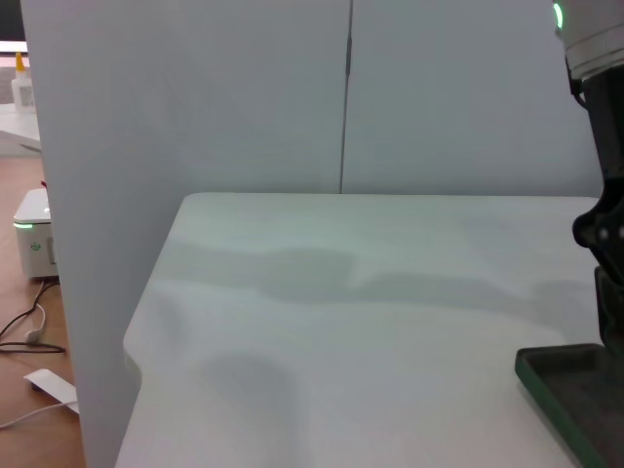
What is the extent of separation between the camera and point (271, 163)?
0.824 meters

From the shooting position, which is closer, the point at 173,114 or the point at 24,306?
the point at 173,114

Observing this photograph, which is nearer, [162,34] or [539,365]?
[539,365]

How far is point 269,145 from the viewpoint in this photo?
0.813m

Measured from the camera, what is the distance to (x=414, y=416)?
1.303ft

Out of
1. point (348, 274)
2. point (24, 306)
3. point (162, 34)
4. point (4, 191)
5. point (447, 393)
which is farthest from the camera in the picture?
point (4, 191)

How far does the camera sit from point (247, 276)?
1.888ft

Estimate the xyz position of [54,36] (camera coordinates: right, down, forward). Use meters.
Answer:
(-0.321, -0.242, 0.725)

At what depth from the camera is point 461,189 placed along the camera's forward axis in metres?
0.890

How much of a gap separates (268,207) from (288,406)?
0.403 metres

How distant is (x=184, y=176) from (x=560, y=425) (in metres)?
0.587

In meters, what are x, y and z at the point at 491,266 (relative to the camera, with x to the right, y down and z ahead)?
(0.185, 0.033, 0.635)

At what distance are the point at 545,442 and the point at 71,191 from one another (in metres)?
0.669

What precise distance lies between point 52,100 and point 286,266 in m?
0.396

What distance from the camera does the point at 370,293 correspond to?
1.833ft

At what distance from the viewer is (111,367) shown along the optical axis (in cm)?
91.5

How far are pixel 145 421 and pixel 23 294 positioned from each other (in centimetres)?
184.5

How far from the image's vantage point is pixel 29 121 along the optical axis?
1.314 m

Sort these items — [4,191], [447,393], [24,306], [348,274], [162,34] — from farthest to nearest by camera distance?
[4,191]
[24,306]
[162,34]
[348,274]
[447,393]

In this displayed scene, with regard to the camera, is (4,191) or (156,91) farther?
(4,191)

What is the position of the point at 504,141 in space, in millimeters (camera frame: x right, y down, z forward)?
(270, -137, 864)

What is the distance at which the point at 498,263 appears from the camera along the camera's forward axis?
64.4cm

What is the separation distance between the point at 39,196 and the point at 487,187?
1.918 metres
